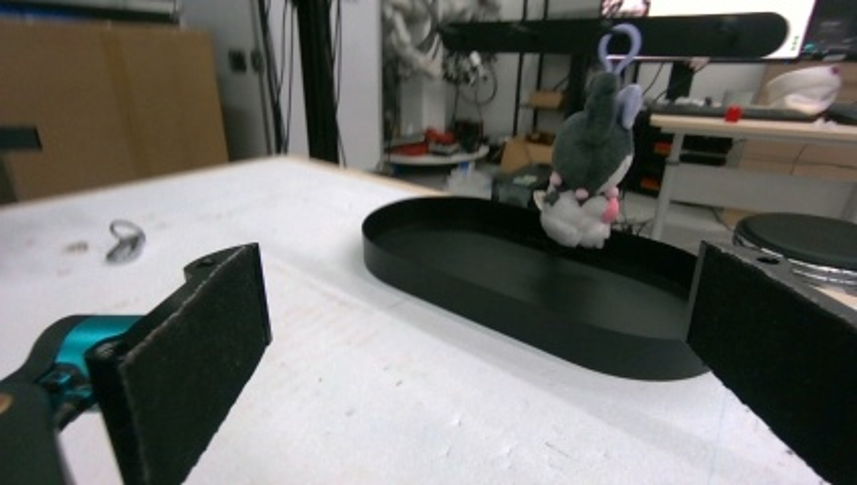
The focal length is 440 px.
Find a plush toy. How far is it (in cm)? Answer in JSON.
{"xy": [593, 146], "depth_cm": 31.5}
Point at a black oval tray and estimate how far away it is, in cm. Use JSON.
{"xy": [591, 304], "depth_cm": 32.5}
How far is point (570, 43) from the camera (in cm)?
32.4
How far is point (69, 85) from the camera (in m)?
1.565
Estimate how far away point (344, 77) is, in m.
2.514
